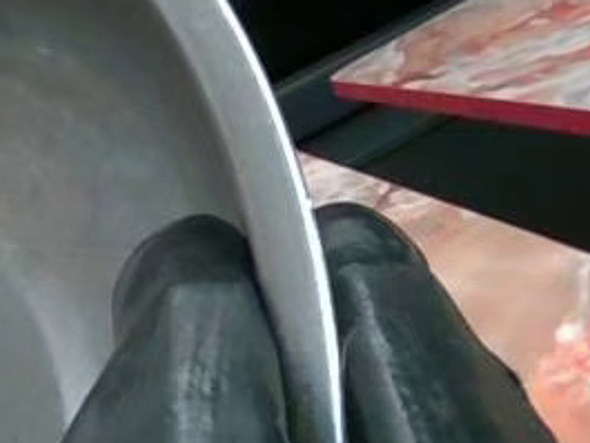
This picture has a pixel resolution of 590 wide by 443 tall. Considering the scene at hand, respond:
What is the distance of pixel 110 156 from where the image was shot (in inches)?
4.72

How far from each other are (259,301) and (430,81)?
78.7cm

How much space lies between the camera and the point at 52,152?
128mm

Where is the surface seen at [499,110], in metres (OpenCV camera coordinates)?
(0.148, -0.081, 0.693)

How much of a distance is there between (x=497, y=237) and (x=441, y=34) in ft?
2.073

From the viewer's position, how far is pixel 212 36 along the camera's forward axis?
83 millimetres

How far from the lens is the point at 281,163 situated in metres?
0.076

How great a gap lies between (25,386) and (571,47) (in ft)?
2.264

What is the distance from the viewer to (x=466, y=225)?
48.7 centimetres

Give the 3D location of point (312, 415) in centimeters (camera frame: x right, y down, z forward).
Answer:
(0.1, 1.5, 6.7)

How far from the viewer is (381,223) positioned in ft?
0.278

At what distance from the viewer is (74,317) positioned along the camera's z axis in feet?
0.397

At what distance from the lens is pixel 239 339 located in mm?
66

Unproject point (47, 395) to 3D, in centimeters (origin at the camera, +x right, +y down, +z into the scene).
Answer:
(-3.5, 2.4, 12.0)

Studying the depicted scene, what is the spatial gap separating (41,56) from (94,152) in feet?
0.061

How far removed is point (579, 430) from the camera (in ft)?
0.978
